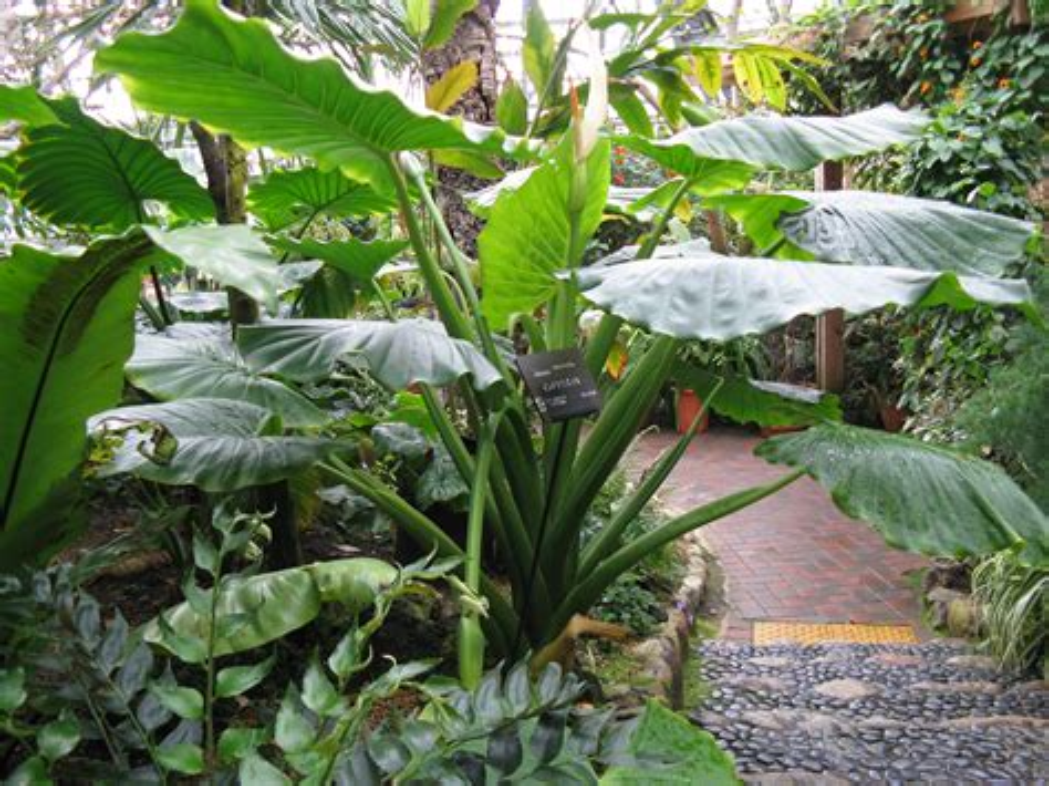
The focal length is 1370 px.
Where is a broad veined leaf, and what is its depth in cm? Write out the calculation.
Location: (773, 293)
Edges: (583, 293), (1030, 293)
Apparent span = 1030 − 583 = 447 px
True span ≈ 71.6 cm
Depth = focal length × true span ÷ apparent span = 1370 × 71.6 ÷ 447 = 219.4 cm
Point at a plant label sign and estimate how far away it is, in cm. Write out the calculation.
Location: (561, 384)
Edges: (523, 355), (598, 410)
Apparent span = √((598 − 523)² + (410 − 355)²) = 93 px
True span ≈ 17.7 cm
Depth = focal length × true span ÷ apparent span = 1370 × 17.7 ÷ 93 = 260.7 cm
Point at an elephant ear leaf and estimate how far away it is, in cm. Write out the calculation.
Location: (879, 231)
Edges: (707, 202), (1025, 244)
Apparent span = √((1025 − 707)² + (244 − 202)²) = 321 px
True span ≈ 62.5 cm
Depth = focal length × true span ÷ apparent span = 1370 × 62.5 ÷ 321 = 266.7 cm
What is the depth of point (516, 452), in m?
2.756
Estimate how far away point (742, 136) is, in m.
2.624
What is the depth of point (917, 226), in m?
2.661
